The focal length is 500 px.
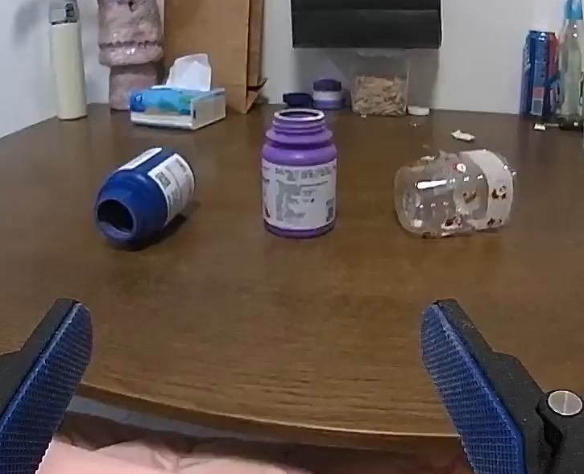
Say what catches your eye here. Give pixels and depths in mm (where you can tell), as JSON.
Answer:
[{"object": "purple bottle", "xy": [299, 175], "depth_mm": 393}, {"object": "clear plastic bottle", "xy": [457, 192]}]

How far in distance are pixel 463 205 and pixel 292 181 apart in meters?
0.145

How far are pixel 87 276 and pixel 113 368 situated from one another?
0.376 feet

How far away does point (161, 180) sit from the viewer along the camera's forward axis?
39.7cm

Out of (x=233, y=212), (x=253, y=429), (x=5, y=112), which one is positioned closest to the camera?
(x=253, y=429)

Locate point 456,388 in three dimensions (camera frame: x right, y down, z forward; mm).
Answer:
(35, 33, 99)

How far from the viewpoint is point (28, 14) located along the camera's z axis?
3.187 feet

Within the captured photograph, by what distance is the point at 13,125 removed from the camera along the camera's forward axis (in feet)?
3.649

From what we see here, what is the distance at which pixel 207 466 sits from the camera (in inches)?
11.10

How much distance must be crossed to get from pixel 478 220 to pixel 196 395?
27.8 cm

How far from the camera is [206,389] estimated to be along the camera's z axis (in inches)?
10.04

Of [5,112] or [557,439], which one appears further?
[5,112]

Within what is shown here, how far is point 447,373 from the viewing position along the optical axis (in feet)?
0.345

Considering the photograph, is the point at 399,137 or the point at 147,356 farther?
the point at 399,137

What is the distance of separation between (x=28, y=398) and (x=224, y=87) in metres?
0.848

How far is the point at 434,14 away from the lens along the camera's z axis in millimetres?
712

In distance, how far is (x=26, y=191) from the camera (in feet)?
1.690

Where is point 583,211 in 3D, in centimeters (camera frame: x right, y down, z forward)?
(30.4, -1.7, 45.2)
